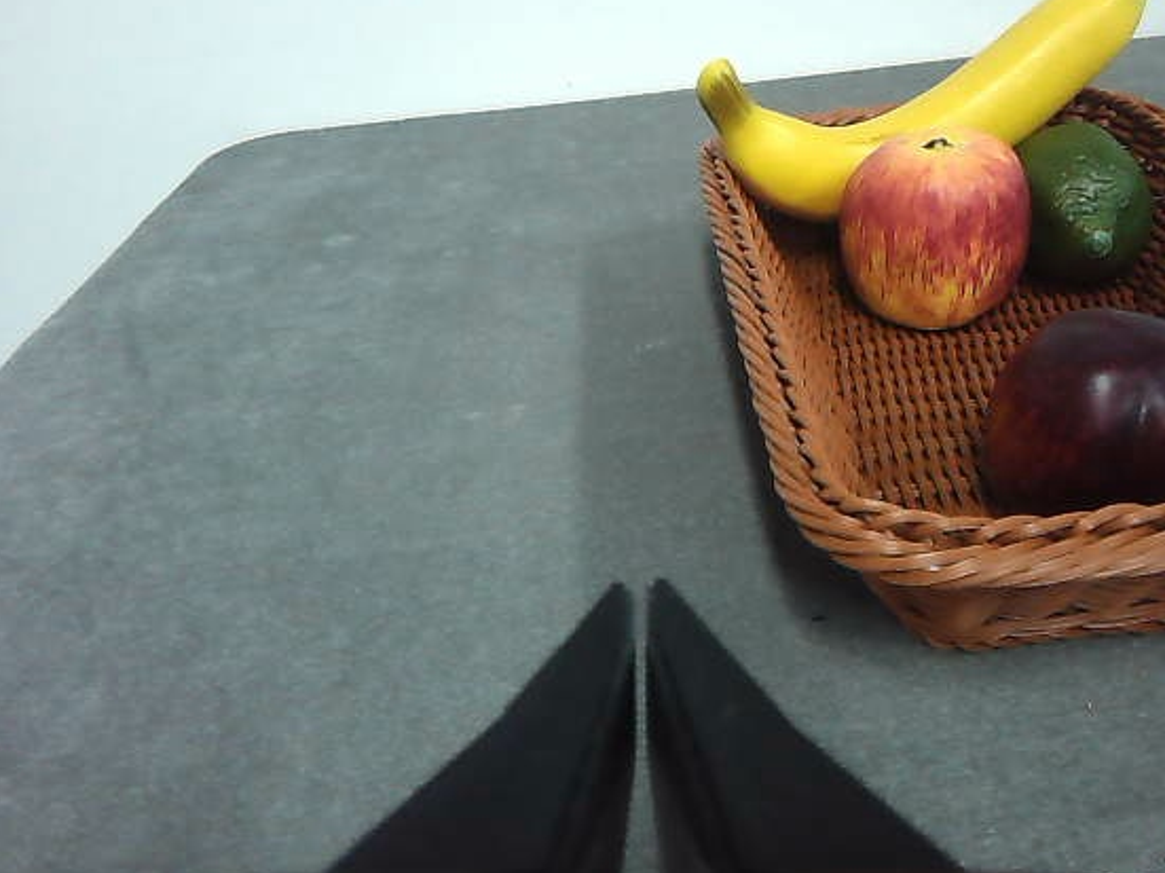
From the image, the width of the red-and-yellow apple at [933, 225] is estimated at 67 millimeters.
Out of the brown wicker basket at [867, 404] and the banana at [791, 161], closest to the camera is the brown wicker basket.
